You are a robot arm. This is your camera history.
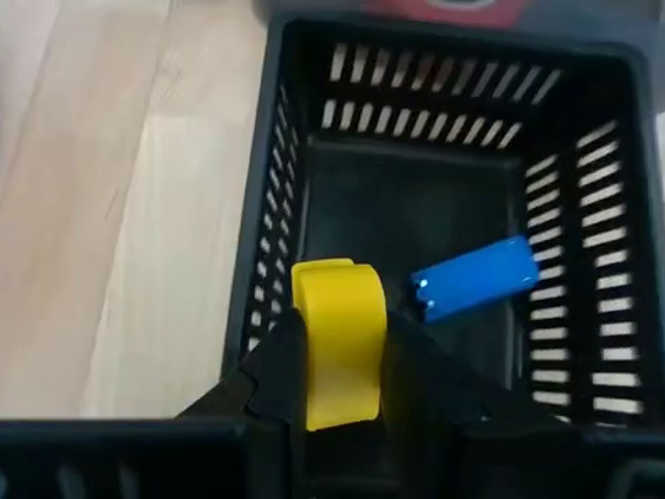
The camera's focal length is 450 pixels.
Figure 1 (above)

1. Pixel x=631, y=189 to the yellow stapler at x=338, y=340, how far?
0.099 metres
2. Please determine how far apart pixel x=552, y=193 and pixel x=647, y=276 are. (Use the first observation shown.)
0.052 metres
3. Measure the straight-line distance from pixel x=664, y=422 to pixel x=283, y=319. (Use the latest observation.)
0.097 metres
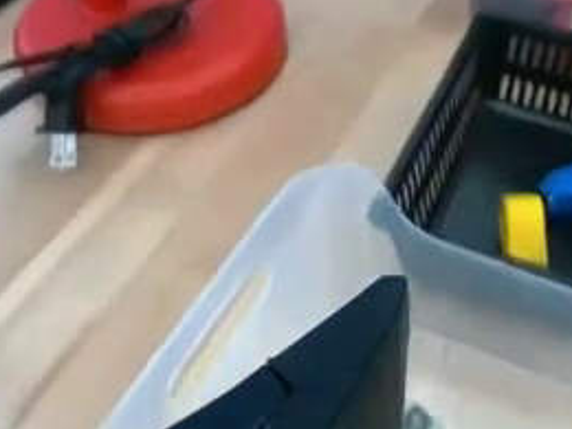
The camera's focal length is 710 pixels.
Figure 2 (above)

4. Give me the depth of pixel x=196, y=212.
0.360 metres
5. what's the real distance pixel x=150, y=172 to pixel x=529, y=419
0.219 metres
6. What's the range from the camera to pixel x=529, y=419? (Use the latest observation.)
0.274 metres
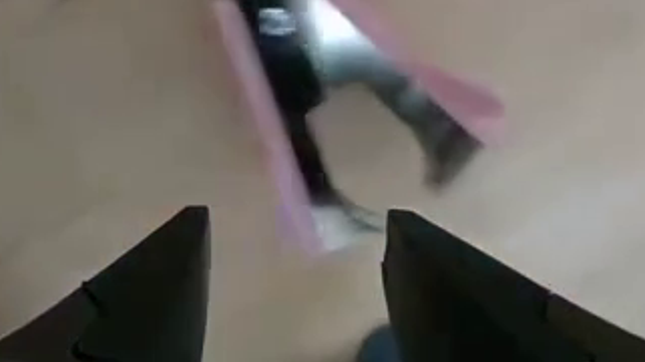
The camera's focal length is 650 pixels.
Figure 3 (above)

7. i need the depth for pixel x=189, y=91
0.130 metres
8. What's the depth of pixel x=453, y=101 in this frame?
0.152 metres
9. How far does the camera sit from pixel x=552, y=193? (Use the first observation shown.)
0.170 metres
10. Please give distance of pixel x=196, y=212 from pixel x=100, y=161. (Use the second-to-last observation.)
0.064 metres
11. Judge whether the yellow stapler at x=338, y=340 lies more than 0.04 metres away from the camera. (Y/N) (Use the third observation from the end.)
Y
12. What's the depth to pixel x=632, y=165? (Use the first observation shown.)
0.135 metres
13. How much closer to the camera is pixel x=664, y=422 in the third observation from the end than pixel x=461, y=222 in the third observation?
0.057 metres
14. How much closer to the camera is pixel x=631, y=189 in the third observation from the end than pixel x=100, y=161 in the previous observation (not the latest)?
0.254 metres
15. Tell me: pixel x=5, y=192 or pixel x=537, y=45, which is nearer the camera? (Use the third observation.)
Pixel x=5, y=192
